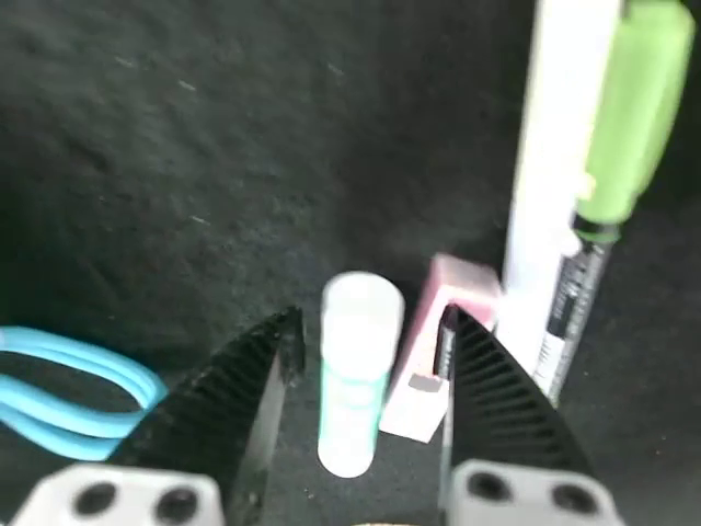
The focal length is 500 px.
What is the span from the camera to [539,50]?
9.0cm

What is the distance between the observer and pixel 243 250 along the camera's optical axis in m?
0.130

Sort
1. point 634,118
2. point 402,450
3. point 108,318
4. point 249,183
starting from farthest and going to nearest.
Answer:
point 402,450 > point 108,318 > point 249,183 > point 634,118

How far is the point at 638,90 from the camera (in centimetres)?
9.0

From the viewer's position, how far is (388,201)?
0.386 feet

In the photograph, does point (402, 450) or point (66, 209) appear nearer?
point (66, 209)

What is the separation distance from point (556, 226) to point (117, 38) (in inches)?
3.86

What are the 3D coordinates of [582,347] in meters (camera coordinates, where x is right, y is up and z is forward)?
(0.072, -0.027, 0.151)

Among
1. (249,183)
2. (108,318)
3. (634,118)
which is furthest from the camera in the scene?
(108,318)

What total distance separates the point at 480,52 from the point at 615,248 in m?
0.063

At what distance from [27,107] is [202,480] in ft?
0.279

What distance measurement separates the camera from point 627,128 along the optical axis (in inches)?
3.74

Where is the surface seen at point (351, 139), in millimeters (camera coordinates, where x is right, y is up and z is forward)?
(1, 26, 107)

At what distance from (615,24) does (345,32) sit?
4.7 cm

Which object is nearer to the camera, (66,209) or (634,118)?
(634,118)

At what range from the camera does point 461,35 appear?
3.62 inches

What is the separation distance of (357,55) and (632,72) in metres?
0.049

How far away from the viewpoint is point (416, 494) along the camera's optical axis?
0.734 ft

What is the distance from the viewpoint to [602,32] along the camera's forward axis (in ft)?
0.279

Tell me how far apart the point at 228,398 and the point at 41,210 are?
0.070 metres

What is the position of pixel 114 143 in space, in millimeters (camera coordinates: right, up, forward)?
(-51, 26, 110)

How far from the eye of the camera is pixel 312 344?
0.155 meters
